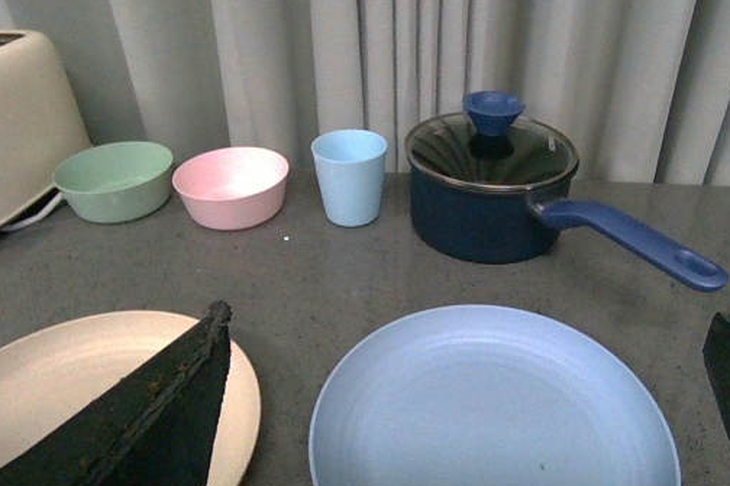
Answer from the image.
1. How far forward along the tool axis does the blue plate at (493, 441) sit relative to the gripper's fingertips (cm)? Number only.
17.1
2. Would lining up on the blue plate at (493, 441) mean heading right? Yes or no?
Yes
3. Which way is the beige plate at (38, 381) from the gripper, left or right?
left
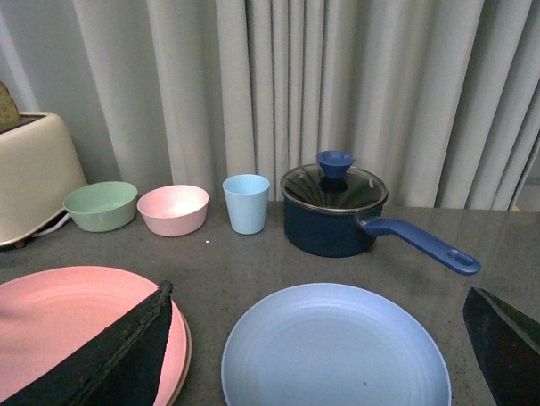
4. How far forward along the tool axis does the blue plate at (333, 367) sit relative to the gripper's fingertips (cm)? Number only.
17.0
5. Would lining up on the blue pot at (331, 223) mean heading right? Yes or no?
Yes
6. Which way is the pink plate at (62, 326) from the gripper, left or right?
left
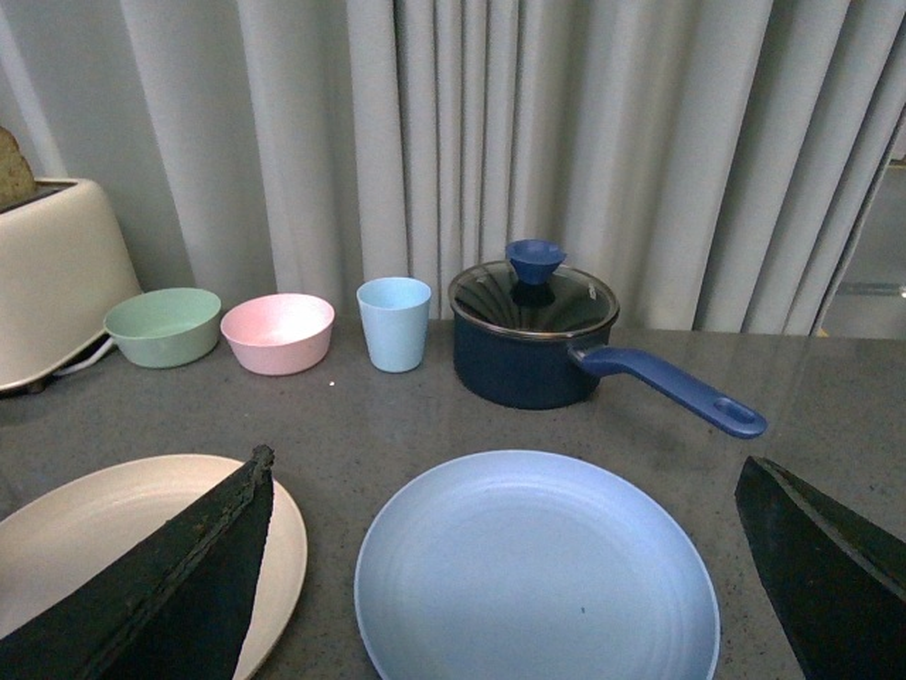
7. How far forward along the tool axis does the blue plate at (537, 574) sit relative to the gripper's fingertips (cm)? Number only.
17.8
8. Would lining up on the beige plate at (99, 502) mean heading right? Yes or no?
No
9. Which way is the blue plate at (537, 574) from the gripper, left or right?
right
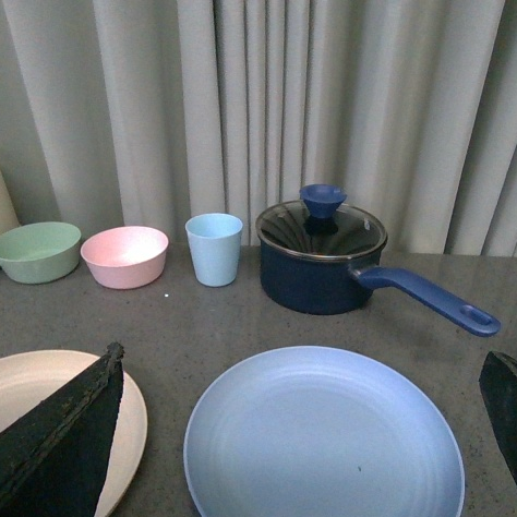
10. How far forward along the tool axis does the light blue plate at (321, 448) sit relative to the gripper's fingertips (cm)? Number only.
17.1
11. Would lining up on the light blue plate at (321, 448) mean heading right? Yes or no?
Yes
